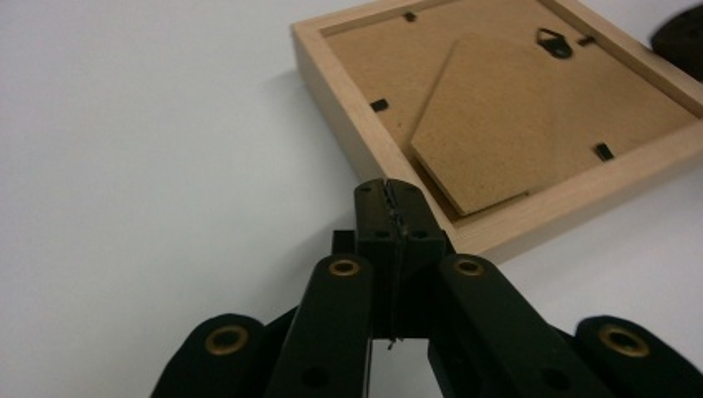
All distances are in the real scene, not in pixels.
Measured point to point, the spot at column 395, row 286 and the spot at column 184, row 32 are 0.20 m apart.
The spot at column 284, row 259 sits 0.13 m from the camera.
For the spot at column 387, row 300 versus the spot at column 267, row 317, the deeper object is the spot at column 267, row 317.
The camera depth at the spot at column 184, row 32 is 0.20 m.
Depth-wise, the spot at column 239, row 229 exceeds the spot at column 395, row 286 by 0.06 m.
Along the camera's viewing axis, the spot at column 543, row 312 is 0.11 m out.
